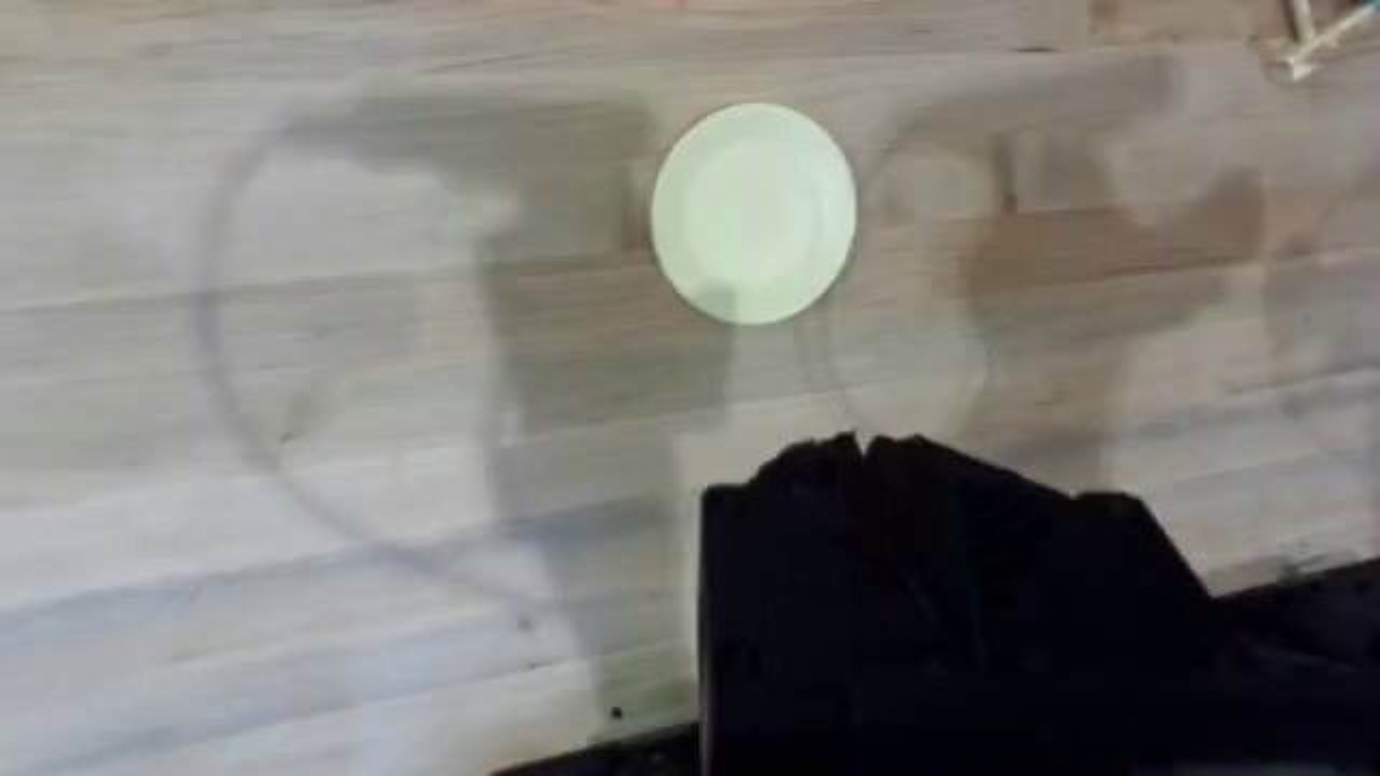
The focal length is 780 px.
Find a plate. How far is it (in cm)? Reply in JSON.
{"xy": [753, 212], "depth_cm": 42.2}
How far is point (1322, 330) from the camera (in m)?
0.54
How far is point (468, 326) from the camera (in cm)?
40.2
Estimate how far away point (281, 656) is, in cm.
41.2
